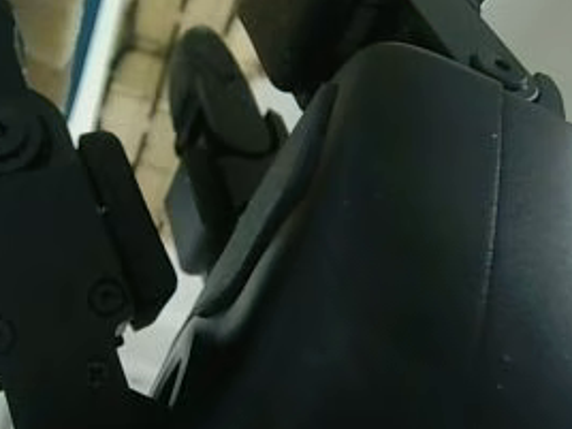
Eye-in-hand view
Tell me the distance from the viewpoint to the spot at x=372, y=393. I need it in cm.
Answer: 5.7
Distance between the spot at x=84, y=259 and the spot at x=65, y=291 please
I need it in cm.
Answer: 0.5
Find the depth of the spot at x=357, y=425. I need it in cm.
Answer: 5.6
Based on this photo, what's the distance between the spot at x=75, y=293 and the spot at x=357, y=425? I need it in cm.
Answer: 3.6
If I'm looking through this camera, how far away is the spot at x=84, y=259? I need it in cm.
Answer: 7.5
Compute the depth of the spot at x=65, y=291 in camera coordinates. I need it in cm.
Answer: 7.3
